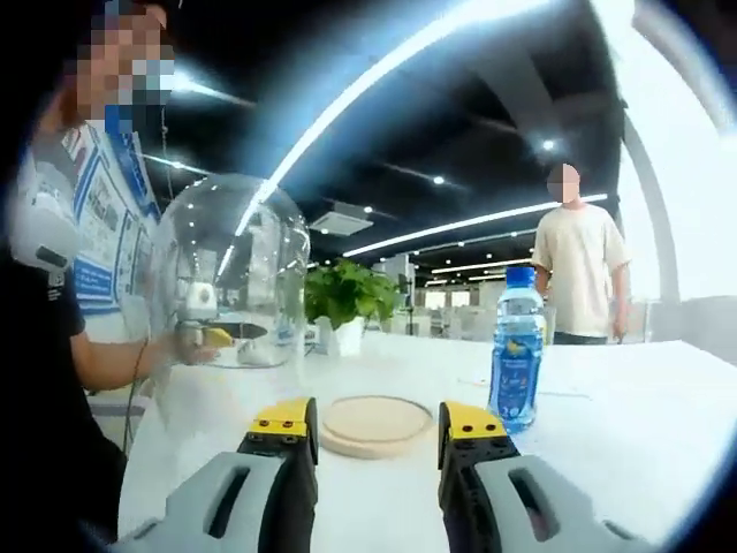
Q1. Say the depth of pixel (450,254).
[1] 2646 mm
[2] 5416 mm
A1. 2

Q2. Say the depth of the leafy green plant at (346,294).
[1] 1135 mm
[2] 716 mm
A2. 2

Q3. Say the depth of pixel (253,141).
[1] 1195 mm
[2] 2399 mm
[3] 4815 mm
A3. 2

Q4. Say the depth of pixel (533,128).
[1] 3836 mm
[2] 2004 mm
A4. 2

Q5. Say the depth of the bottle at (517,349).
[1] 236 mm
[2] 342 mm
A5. 1

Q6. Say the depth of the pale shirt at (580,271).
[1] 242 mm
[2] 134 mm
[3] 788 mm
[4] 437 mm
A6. 3

